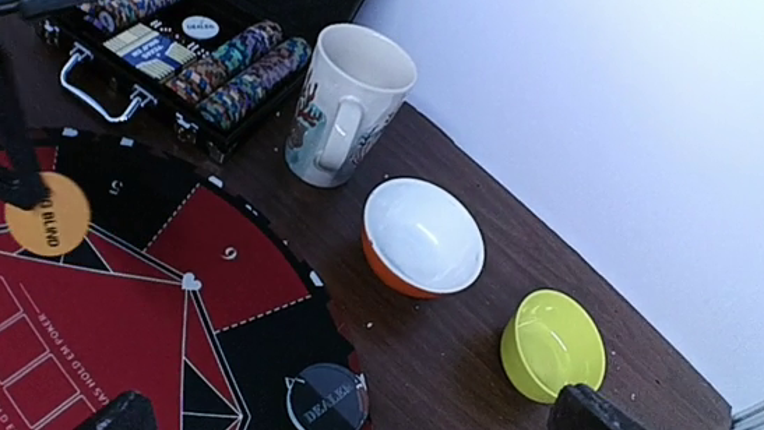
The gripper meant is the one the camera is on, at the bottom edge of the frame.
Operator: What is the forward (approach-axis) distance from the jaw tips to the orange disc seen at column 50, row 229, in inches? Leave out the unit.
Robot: 4.8
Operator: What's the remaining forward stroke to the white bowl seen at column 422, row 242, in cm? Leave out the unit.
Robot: 31.8
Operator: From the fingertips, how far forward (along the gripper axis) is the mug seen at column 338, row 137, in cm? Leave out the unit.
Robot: 27.3
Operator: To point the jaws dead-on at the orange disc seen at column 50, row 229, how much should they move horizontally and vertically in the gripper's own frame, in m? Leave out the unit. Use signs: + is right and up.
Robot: -0.158, -0.028
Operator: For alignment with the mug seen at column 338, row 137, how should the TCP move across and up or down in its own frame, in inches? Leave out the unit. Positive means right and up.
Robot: -0.3, -1.2
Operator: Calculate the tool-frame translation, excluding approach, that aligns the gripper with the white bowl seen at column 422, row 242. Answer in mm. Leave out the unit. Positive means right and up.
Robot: 69, -152
